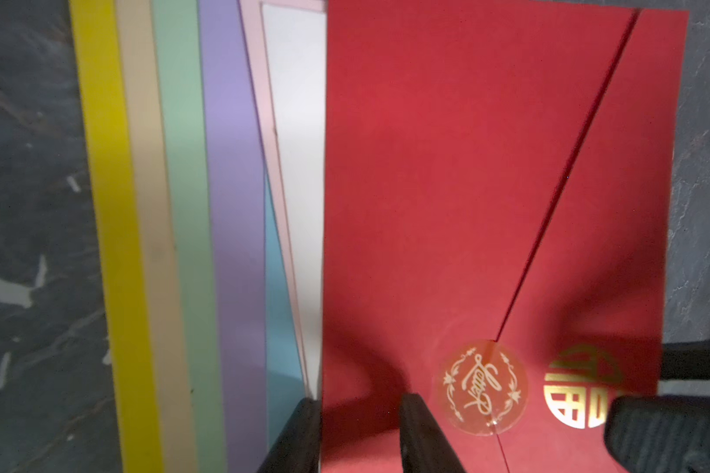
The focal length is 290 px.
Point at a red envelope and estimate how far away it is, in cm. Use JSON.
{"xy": [442, 181], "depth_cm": 9.3}
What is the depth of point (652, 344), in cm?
9.6
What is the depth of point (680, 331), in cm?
23.9
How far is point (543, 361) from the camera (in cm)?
9.5
